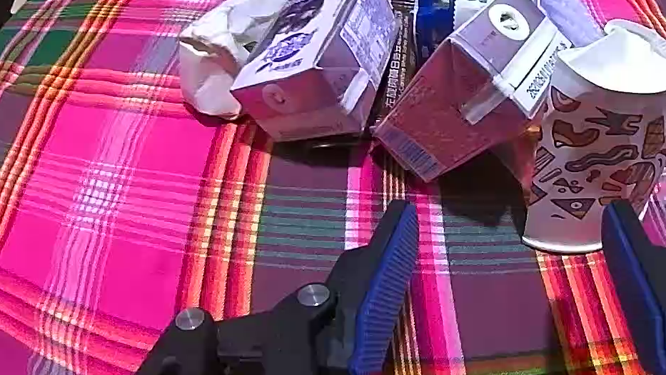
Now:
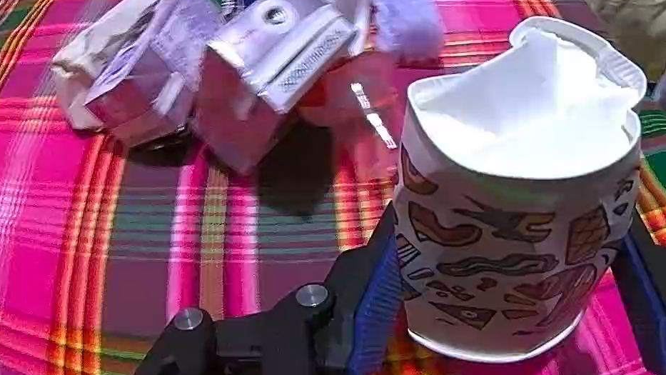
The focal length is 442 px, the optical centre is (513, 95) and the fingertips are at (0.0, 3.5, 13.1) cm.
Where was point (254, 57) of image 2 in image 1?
[500, 60]
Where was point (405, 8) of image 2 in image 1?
[575, 29]
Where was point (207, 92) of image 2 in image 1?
[421, 92]
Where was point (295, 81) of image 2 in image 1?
[536, 88]
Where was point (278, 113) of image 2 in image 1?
[527, 119]
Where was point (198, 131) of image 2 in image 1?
[379, 132]
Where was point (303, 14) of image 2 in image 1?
[533, 24]
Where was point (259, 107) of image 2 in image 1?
[499, 112]
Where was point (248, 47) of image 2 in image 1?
[491, 50]
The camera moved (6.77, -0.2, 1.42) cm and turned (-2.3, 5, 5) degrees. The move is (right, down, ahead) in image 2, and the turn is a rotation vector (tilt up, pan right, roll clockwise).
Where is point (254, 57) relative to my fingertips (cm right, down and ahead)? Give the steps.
Match in image 1: (500, 60)
Lens distortion: too large to triangulate
Depth by eye ≈ 12.4 cm
Right of the camera ≈ -8.3 cm
Down from the camera ≈ -1.2 cm
Offset = (right, down, depth) - fingertips = (-8.3, -1.2, 12.4) - (0.0, 3.5, 13.1) = (-8.3, -4.7, -0.7) cm
Between the fingers? no
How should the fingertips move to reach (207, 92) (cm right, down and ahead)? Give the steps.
Match in image 1: (421, 92)
Lens distortion: too large to triangulate
Depth by eye ≈ 13.3 cm
Right of the camera ≈ -11.2 cm
Down from the camera ≈ -0.1 cm
Offset = (right, down, depth) - fingertips = (-11.2, -0.1, 13.3) - (0.0, 3.5, 13.1) = (-11.2, -3.6, 0.2) cm
Between the fingers? no
